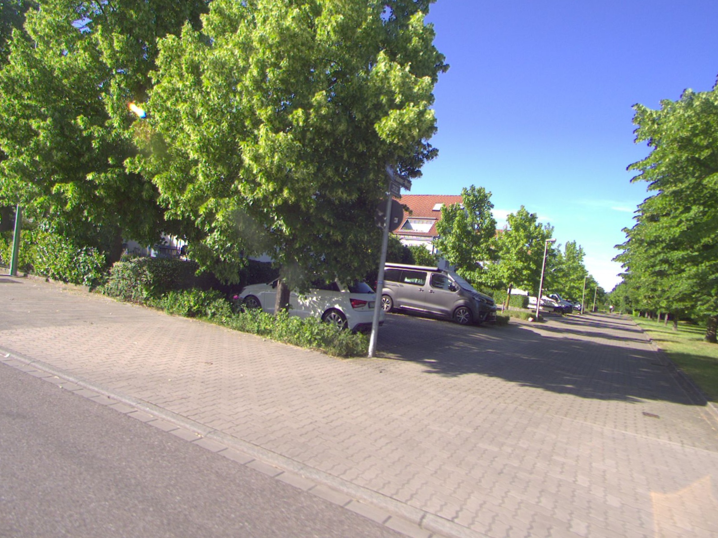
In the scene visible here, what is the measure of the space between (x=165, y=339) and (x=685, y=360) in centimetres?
1531

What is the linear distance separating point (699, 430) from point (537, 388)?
2126 mm

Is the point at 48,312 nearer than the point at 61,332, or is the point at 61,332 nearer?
the point at 61,332

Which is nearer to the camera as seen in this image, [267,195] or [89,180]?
[267,195]

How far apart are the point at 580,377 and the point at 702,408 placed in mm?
1922

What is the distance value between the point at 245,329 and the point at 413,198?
52.7 metres

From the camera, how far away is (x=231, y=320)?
944 centimetres

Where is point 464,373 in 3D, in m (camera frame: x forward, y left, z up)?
(7.93, -1.88, -1.81)

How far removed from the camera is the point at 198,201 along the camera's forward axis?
7900 millimetres

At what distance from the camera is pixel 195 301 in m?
10.2

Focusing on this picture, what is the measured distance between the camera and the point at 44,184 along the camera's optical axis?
11.5m

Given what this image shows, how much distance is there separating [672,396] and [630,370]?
2.91m

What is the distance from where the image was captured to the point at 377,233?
925cm

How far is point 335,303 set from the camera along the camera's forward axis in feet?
33.0

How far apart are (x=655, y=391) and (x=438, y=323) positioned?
766 cm

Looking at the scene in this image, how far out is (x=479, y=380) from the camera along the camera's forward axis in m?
7.51

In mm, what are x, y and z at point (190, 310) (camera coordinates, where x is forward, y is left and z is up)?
(10207, 3931, -948)

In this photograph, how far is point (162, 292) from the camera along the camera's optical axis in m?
11.1

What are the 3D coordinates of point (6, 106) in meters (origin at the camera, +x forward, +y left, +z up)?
(9.97, 8.08, 3.58)

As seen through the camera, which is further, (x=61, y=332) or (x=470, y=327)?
(x=470, y=327)

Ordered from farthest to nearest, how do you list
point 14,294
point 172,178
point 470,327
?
point 470,327, point 14,294, point 172,178

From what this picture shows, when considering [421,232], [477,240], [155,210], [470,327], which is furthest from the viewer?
[421,232]

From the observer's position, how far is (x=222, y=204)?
7.46 metres
